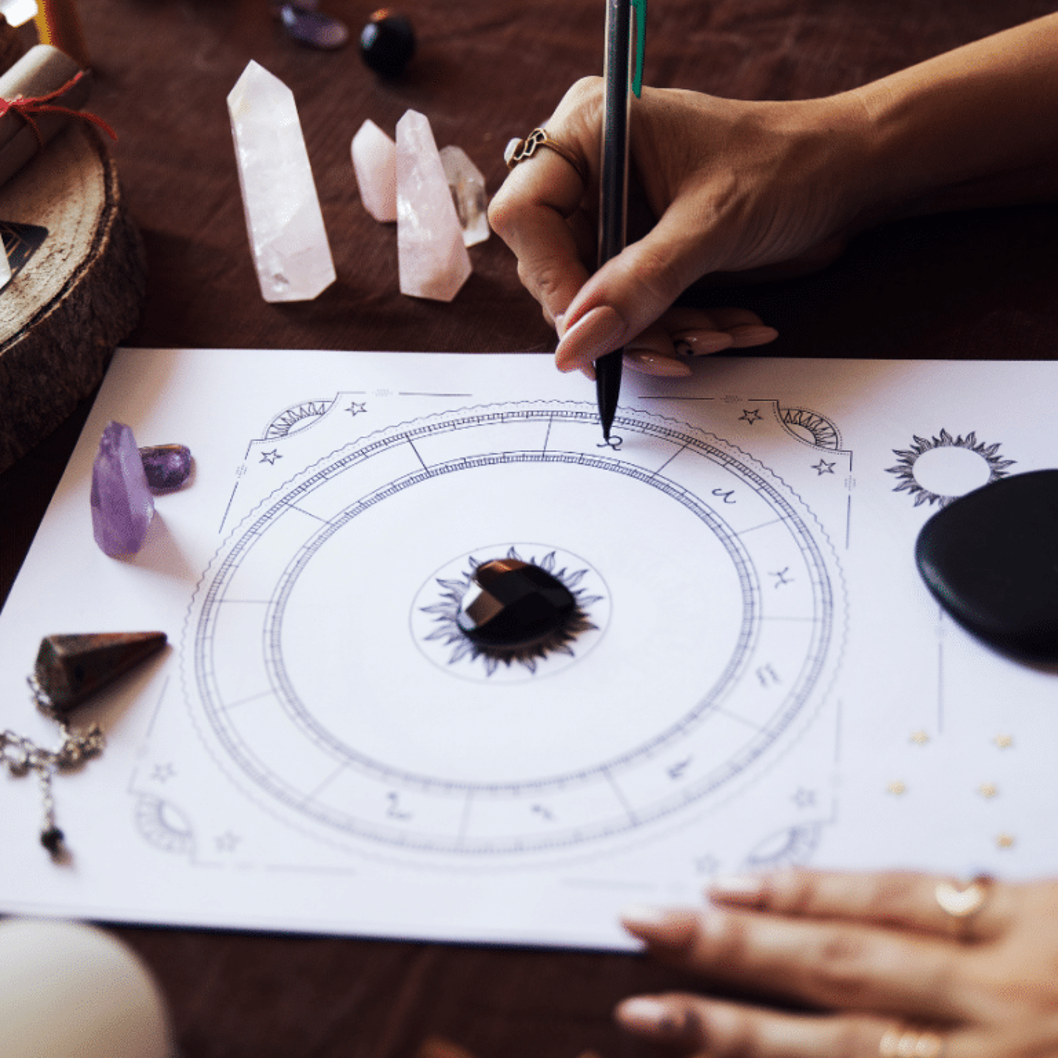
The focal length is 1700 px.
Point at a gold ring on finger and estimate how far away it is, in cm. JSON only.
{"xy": [535, 145], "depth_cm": 48.0}
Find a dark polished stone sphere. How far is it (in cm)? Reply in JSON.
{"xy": [387, 43], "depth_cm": 57.3}
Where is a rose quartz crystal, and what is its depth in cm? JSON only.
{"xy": [426, 216], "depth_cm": 48.2}
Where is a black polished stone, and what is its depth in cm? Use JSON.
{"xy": [513, 604], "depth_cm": 39.8}
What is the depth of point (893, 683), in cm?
38.5
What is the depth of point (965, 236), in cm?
49.2
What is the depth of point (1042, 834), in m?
0.360
